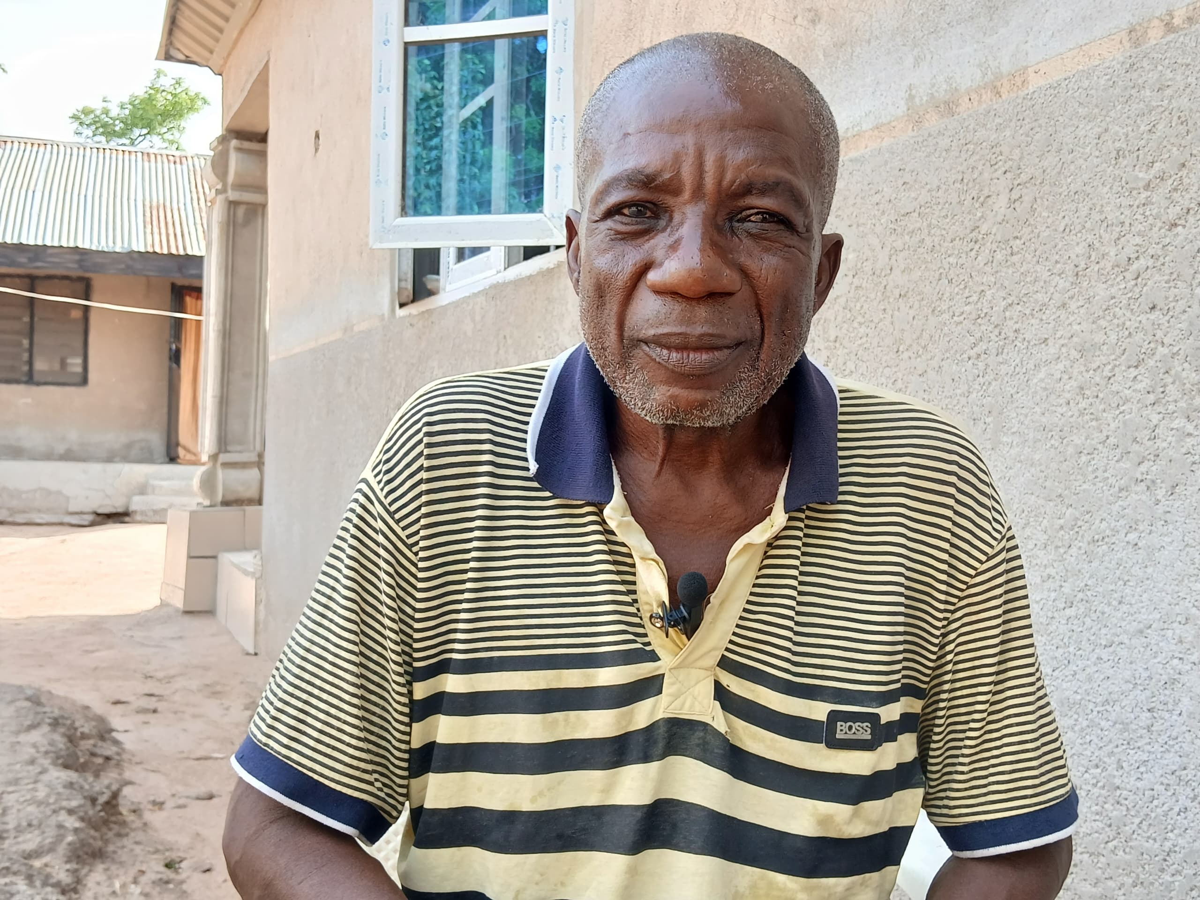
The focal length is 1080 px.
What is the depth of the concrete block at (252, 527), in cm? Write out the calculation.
Endpoints: (253, 505), (253, 549)
Actual size: about 34.6 cm
Size in pixels = 549 - 505 = 44 px
Distance from the camera = focal length * actual size / size in pixels = 1080 * 34.6 / 44 = 849.3 cm
